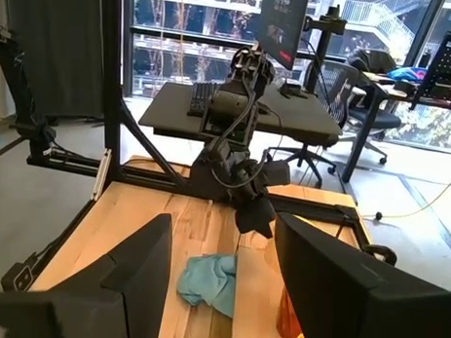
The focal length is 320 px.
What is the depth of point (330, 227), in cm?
90.8
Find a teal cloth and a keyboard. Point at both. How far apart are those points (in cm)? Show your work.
Teal cloth: at (206, 283), depth ≈ 63.1 cm
Keyboard: at (202, 88), depth ≈ 164.2 cm
Gap across the image ≈ 66.0 cm
Depth gap = 164.2 − 63.1 = 101.1 cm
Straight-line distance = √(gap across the image² + depth gap²) = √(66.0² + 101.1²) = 120.7 cm
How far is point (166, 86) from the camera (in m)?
1.708
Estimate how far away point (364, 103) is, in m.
3.379
